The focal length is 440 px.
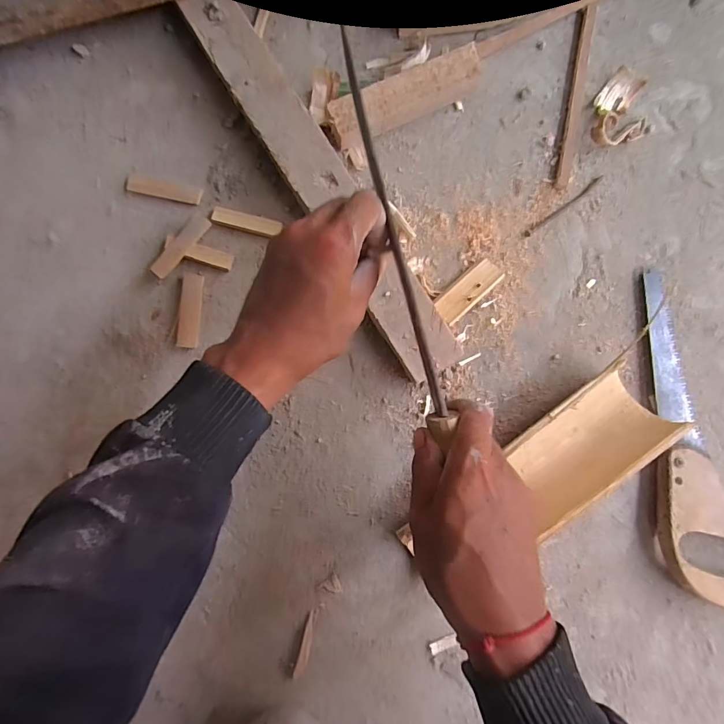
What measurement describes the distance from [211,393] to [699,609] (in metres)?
0.481

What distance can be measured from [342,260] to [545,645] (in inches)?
9.76

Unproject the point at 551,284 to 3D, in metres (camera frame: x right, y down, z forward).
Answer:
(0.193, -0.079, 0.444)

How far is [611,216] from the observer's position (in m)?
0.452

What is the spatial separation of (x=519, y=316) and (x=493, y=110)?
220mm

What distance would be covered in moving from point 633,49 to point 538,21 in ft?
0.344

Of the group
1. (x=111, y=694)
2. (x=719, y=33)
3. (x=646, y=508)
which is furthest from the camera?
(x=719, y=33)

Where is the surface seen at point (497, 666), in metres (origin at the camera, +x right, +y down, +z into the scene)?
(0.073, 0.164, 0.235)

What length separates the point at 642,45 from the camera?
1.512 ft

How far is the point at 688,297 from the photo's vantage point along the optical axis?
17.49 inches

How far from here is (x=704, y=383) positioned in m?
0.439

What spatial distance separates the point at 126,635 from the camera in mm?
216

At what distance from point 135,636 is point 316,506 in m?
0.214

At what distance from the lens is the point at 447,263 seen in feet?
1.458

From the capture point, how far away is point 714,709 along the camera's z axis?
1.309 ft

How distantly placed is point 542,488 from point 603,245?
0.255 meters

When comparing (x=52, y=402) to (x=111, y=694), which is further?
(x=52, y=402)

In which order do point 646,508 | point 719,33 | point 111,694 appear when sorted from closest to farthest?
1. point 111,694
2. point 646,508
3. point 719,33

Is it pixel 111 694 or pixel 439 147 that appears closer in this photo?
pixel 111 694

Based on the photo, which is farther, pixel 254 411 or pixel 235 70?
pixel 235 70

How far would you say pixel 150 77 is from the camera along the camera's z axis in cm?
45.9

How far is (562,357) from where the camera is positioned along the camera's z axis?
43.7 centimetres

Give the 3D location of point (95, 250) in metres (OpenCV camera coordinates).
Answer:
(-0.271, -0.113, 0.443)
